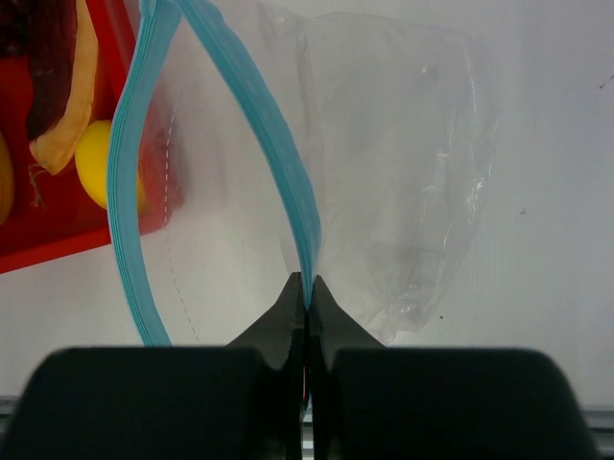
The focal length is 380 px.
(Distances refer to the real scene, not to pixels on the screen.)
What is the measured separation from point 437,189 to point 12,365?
0.50m

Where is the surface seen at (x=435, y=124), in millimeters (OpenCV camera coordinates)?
(111, -98, 334)

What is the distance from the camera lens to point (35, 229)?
0.38 meters

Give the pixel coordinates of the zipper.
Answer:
(121, 192)

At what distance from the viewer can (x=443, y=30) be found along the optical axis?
32.3 centimetres

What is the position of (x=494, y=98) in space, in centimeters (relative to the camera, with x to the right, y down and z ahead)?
(16.1, -11.9, 32.6)

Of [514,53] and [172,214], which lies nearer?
[514,53]

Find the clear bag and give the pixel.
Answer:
[403, 144]

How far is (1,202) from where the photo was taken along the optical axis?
35.0 centimetres

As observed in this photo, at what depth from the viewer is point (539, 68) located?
0.32 m

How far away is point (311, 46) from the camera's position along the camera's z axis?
0.34 m

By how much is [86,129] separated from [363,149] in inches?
9.59

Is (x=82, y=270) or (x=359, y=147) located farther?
(x=82, y=270)

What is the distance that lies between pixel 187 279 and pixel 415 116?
0.27 m

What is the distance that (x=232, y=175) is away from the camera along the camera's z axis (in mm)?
361

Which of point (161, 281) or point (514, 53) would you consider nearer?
point (514, 53)

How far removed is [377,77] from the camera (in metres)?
0.33

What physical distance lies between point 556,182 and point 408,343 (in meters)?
0.20

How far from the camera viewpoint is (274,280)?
0.37 meters
